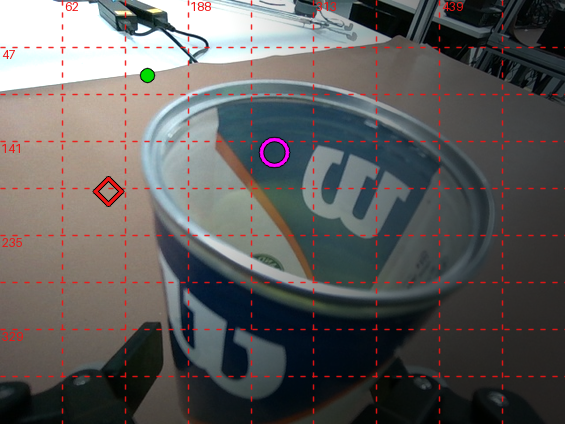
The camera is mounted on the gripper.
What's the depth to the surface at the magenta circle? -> 135 mm
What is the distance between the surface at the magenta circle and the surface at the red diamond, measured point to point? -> 276 mm
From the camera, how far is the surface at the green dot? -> 552 mm
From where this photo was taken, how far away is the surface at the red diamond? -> 347 mm
